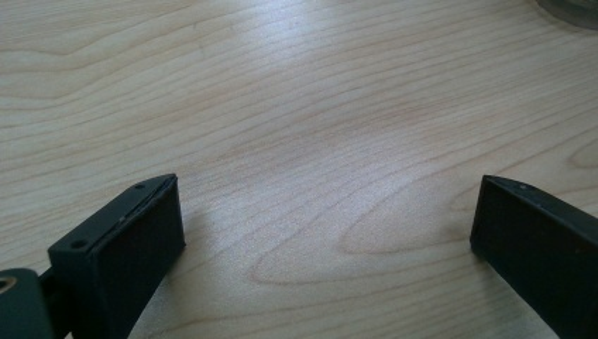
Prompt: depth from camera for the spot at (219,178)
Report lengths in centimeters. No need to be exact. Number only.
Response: 11

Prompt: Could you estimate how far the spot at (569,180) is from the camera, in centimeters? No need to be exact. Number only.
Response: 11

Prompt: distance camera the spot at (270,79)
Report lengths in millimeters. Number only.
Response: 126

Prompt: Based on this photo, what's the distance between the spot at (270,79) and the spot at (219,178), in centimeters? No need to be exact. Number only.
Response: 5

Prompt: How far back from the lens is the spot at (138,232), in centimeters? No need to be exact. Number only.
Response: 6

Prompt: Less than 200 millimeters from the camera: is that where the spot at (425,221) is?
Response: Yes.

